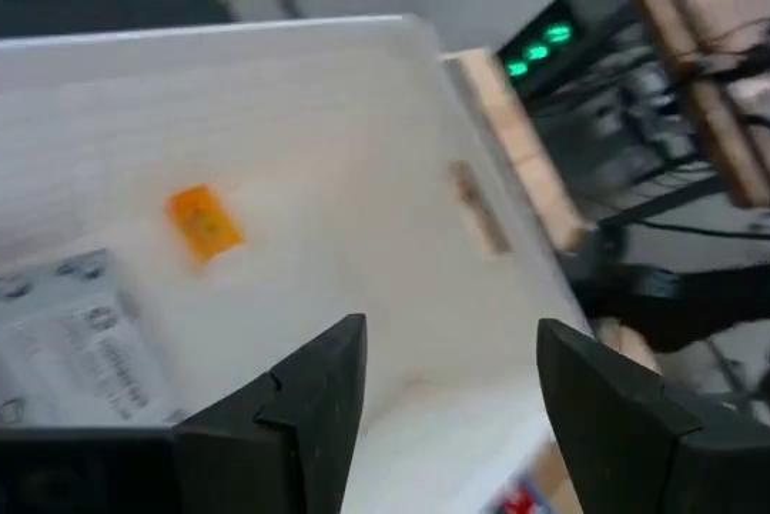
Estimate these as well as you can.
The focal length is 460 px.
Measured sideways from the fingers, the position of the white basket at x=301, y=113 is 105 mm to the left.
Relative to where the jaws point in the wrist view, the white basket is 40 mm up.
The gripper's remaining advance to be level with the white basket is 296 mm.
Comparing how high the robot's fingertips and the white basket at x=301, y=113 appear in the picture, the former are lower.
